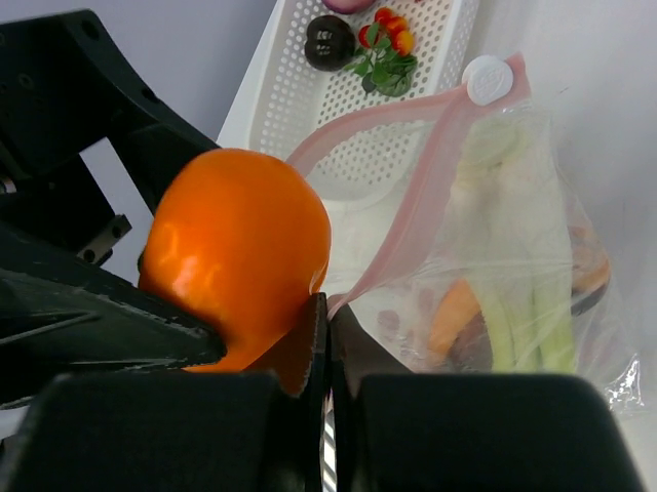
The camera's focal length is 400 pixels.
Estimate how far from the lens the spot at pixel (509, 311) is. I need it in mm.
340 millimeters.
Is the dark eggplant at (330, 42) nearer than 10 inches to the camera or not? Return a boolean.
False
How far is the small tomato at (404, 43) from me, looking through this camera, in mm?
453 millimeters.
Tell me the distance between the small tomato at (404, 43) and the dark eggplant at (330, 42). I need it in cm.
9.2 centimeters.
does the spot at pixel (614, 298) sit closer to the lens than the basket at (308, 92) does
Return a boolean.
True
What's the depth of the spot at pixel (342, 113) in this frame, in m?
0.517 meters.
